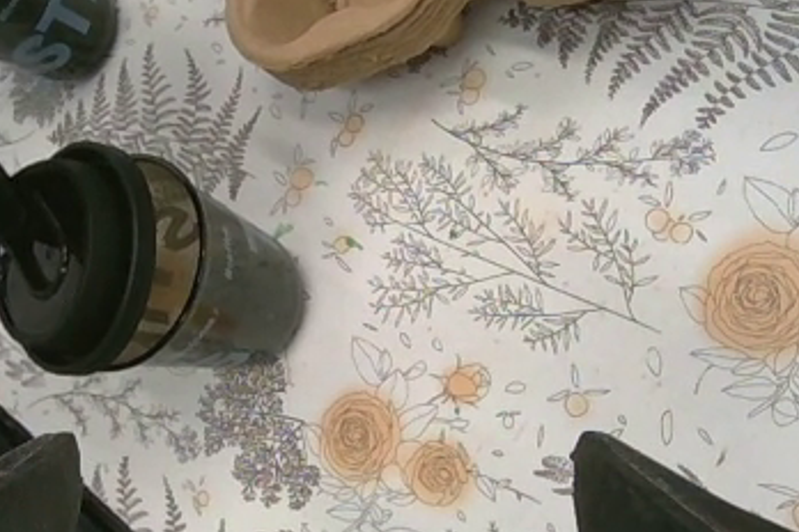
the cup @ x=21, y=3 offset from the fingertips along pointing direction: 34.7 cm
the lid @ x=72, y=329 distance from fingertips: 19.9 cm
the cup @ x=21, y=3 horizontal offset from tool tip: 15.9 cm to the left
